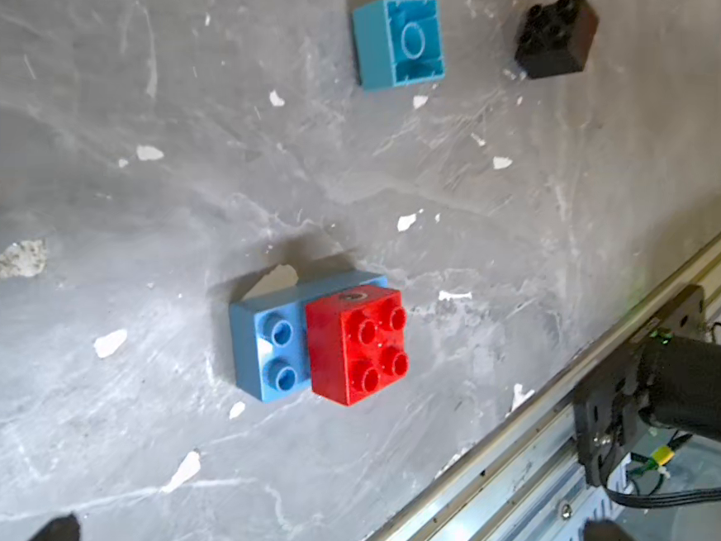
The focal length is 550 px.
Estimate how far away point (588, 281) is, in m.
0.374
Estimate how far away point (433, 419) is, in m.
0.284
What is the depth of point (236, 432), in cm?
21.3
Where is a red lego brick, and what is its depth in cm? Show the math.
Location: (358, 360)
Edges: (308, 350), (403, 341)
Span in pixels = sqrt((403 - 308)^2 + (350 - 341)^2) = 95 px
Physical span: about 3.6 cm
Distance from the camera = focal length * physical span / span in pixels = 550 * 3.6 / 95 = 20.8 cm
